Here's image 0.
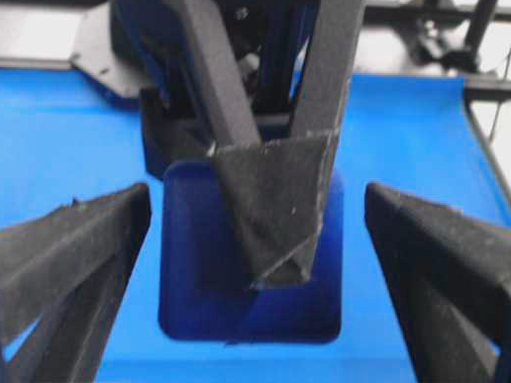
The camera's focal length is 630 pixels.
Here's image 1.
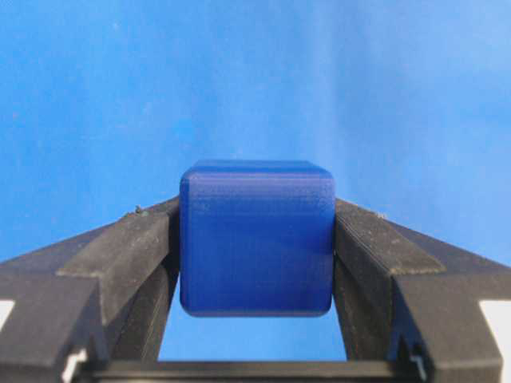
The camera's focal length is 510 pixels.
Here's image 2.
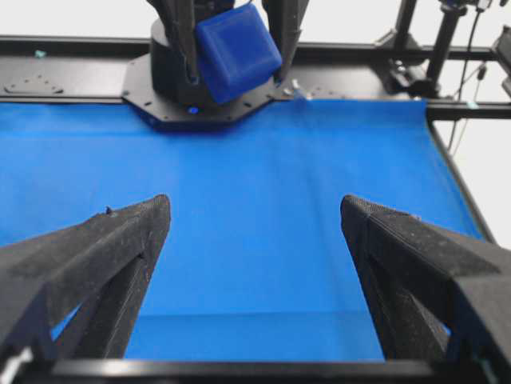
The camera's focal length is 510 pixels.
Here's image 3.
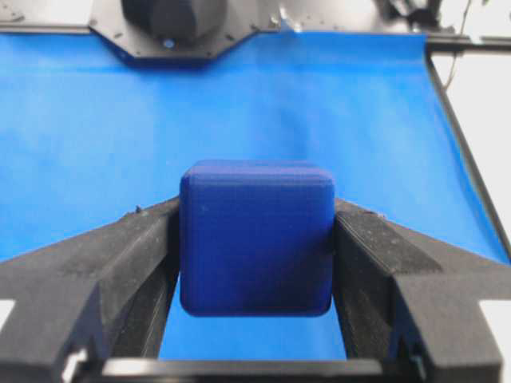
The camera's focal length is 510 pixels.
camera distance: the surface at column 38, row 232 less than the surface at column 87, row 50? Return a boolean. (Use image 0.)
True
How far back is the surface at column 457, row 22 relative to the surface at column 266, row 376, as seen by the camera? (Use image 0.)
About 38.4 cm further away.
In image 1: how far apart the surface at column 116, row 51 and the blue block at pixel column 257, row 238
17.1 cm or so.
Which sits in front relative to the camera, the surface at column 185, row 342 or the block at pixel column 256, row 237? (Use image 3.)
The block at pixel column 256, row 237 sits closer.
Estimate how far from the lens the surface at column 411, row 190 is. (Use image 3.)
About 50.1 cm from the camera.
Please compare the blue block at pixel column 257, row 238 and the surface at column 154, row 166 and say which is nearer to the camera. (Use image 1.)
Going with the blue block at pixel column 257, row 238.
